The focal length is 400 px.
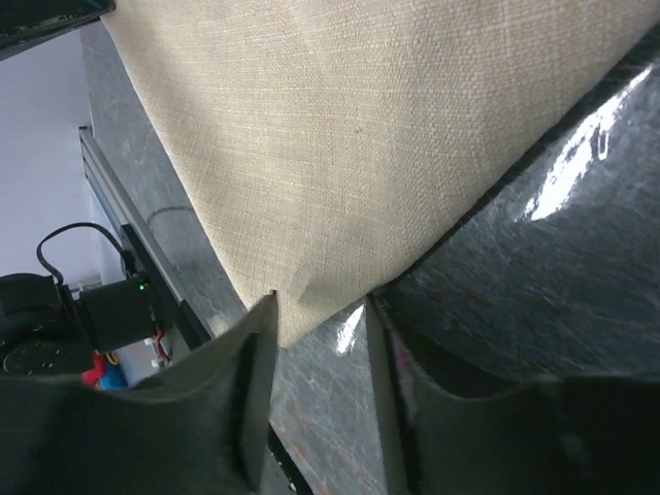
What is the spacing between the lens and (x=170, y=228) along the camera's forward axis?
1.089 feet

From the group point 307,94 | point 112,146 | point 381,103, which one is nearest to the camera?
point 381,103

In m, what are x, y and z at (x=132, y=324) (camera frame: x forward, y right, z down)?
(0.368, -0.180, 0.070)

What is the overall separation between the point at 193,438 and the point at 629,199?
0.093 metres

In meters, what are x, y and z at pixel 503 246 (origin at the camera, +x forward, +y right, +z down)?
(0.107, 0.047, 0.000)

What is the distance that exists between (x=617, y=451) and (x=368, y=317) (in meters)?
0.109

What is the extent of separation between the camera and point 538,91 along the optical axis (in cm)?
7.6

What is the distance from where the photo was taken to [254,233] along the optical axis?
0.175m

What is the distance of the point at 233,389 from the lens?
75mm

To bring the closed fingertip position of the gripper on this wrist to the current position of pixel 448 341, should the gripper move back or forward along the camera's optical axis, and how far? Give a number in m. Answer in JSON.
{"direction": "back", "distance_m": 0.019}

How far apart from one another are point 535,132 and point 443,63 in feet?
0.081

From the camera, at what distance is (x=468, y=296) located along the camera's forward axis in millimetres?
120

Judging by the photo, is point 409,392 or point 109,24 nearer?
point 409,392

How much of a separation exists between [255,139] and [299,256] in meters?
0.052

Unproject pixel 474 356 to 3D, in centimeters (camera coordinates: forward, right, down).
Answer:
(12.3, 4.5, 3.3)

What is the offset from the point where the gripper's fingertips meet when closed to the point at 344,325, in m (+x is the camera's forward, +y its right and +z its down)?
(0.023, 0.009, 0.012)

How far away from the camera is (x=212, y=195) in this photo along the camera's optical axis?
18.5cm

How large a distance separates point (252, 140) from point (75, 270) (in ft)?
2.187

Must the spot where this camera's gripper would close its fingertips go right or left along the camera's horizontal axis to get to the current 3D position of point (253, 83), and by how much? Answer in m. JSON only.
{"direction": "left", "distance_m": 0.027}

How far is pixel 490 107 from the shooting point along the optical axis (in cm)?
8.1

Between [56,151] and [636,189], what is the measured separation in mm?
662

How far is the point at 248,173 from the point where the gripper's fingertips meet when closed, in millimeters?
67

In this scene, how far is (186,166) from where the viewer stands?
0.190m

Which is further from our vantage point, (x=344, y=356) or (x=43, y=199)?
(x=43, y=199)

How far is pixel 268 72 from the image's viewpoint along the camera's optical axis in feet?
0.488

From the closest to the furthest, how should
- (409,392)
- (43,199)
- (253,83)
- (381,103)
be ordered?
(409,392)
(381,103)
(253,83)
(43,199)

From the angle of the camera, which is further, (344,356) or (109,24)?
(109,24)
